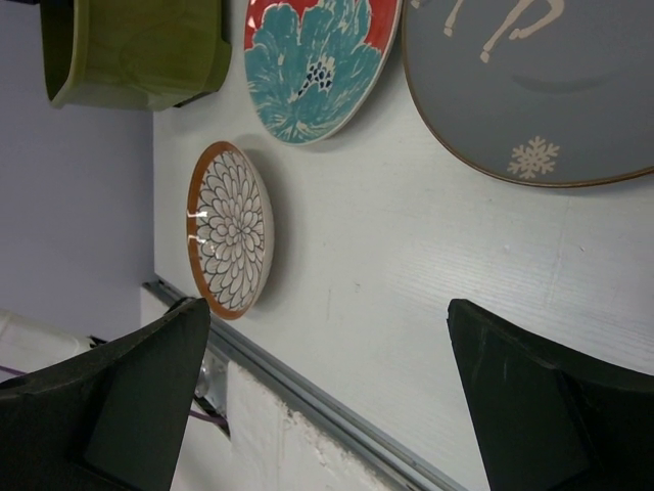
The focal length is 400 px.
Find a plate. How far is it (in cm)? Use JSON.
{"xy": [230, 232], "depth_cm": 49.5}
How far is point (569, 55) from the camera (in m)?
0.204
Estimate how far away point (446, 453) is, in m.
0.282
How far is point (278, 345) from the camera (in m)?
0.444
